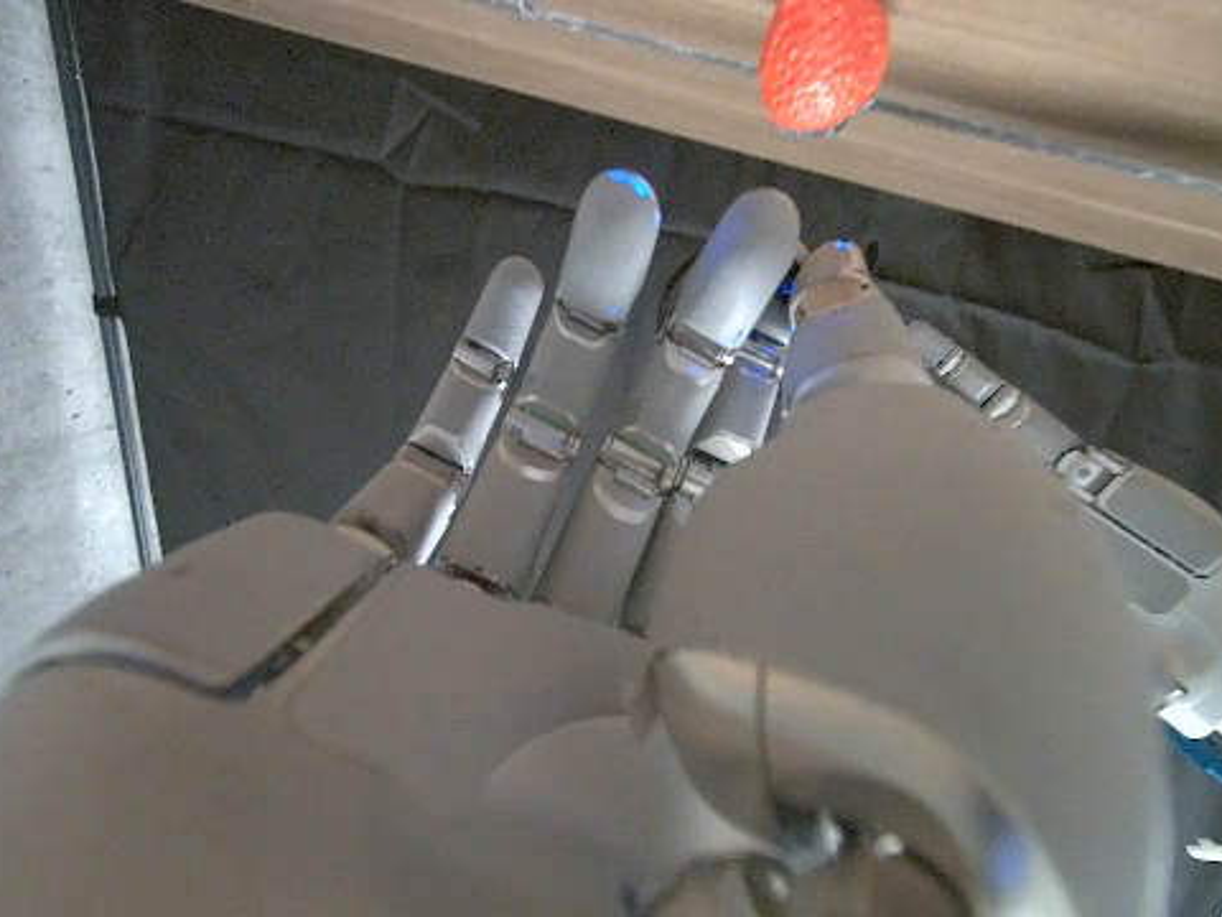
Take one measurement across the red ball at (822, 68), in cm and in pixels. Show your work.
Actual span: about 4.3 cm
Edges: (759, 68), (887, 68)
Apparent span = 887 - 759 = 128 px
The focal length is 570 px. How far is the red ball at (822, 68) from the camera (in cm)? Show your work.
Distance from the camera = focal length * actual span / apparent span = 570 * 4.3 / 128 = 19.1 cm
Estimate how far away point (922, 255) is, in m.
0.591
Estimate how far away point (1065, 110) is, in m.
0.244
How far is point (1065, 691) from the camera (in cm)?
4.7
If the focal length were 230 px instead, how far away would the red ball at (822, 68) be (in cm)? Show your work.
Distance from the camera = focal length * actual span / apparent span = 230 * 4.3 / 128 = 7.7 cm
